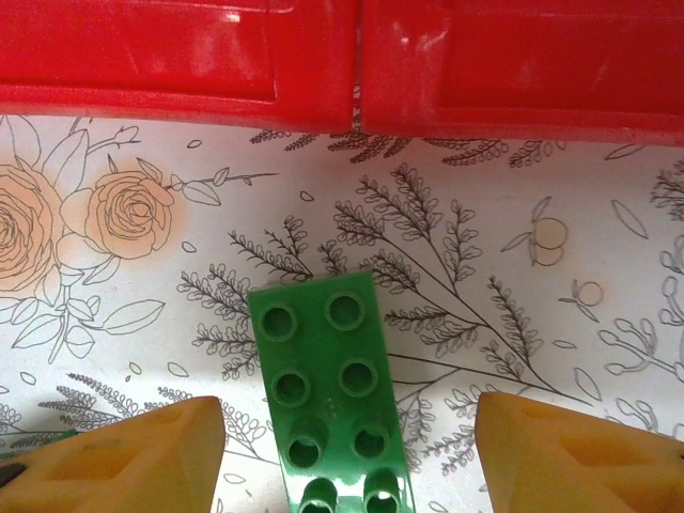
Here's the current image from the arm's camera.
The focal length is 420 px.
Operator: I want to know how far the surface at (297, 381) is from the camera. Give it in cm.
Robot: 10.1 cm
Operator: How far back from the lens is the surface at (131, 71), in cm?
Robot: 8.4 cm
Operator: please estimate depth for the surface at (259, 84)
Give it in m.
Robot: 0.083 m
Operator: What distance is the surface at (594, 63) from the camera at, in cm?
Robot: 7.5 cm
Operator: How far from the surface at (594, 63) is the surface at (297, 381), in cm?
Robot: 9.0 cm
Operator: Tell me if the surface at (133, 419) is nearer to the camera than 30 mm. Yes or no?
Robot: no
